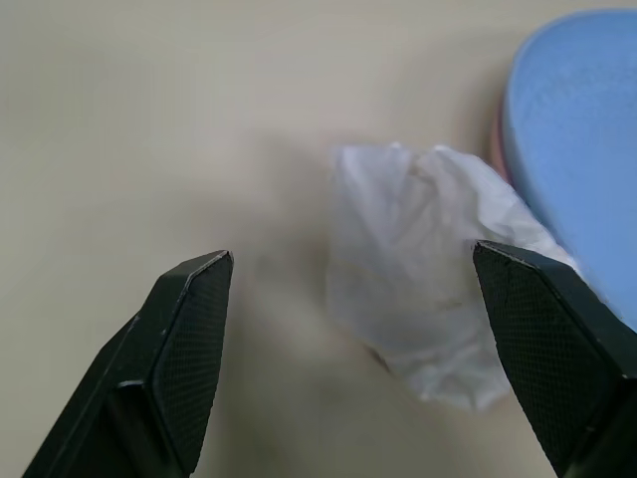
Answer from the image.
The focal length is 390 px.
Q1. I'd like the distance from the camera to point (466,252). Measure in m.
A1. Estimated at 0.102 metres.

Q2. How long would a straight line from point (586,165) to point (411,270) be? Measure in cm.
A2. Looks like 11.0 centimetres.

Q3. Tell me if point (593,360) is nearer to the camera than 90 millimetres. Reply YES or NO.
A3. YES

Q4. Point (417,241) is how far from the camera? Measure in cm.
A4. Roughly 10.5 centimetres.

